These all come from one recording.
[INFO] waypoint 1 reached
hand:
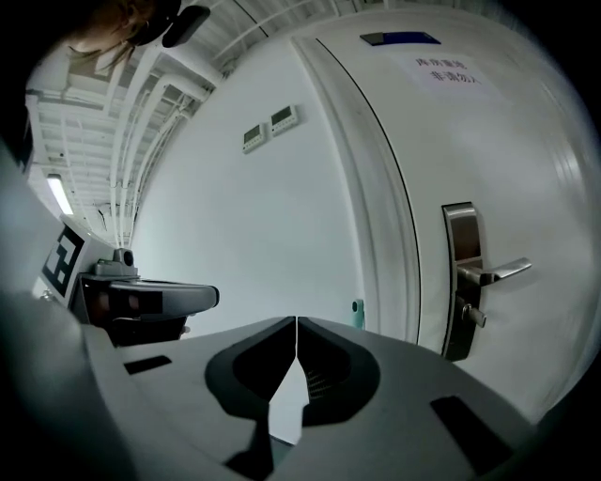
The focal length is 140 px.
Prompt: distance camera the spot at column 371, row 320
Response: 240 mm

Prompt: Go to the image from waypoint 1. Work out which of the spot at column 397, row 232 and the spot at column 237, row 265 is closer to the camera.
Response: The spot at column 397, row 232

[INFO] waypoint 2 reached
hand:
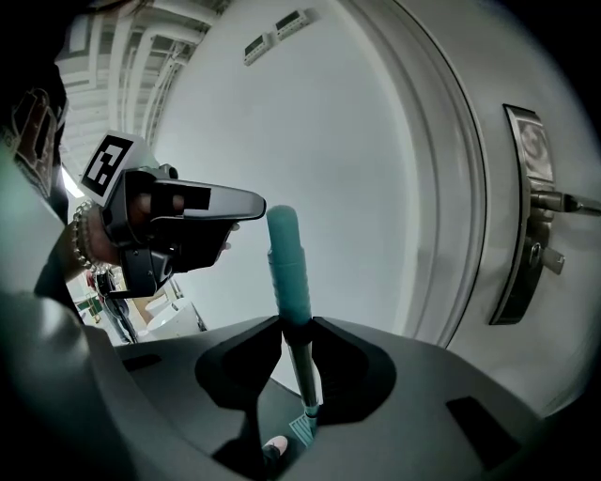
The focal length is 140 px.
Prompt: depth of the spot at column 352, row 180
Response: 201 mm

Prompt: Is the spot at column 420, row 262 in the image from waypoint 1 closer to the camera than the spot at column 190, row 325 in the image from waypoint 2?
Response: Yes

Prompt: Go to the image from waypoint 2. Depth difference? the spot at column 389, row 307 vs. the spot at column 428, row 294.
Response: 55 mm

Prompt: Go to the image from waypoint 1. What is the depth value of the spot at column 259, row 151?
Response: 376 mm

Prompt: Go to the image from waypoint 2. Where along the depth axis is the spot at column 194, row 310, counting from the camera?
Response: 1579 mm

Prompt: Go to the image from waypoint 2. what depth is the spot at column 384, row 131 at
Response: 153 mm

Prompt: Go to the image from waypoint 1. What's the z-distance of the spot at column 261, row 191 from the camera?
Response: 374 mm

